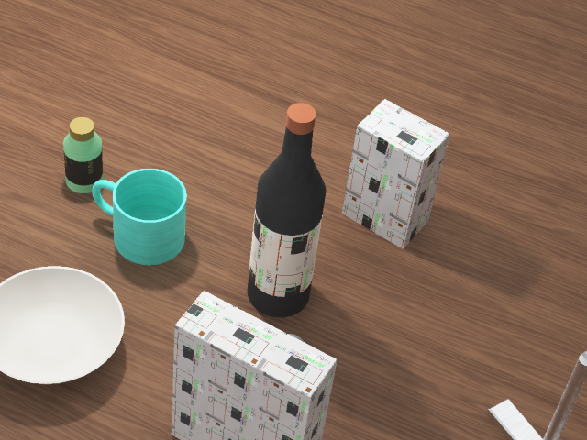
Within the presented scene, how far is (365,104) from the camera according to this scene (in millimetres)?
1783

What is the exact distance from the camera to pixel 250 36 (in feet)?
6.096

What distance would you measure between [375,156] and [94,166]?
0.354 metres

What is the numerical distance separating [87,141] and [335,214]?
0.328 m

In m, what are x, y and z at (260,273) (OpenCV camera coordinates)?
(-0.039, 0.062, 1.475)

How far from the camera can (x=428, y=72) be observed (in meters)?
1.839

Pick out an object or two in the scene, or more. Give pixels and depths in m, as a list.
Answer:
- mug (149,204): 1.600 m
- box (394,172): 1.532 m

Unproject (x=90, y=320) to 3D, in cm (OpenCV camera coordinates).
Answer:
(-23.7, 11.7, 148.4)

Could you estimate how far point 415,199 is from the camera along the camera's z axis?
1.539m

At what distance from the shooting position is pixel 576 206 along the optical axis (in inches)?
66.41

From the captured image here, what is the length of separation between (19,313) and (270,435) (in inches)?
14.43

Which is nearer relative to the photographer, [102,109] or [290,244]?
[290,244]

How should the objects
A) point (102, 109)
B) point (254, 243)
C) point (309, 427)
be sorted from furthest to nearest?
point (102, 109)
point (254, 243)
point (309, 427)

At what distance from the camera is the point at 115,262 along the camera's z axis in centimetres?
155.4

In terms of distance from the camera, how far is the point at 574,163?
1741mm

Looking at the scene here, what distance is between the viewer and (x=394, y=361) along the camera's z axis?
1.492 metres

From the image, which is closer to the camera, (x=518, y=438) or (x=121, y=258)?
(x=518, y=438)

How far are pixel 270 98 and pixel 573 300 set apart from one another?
19.87 inches
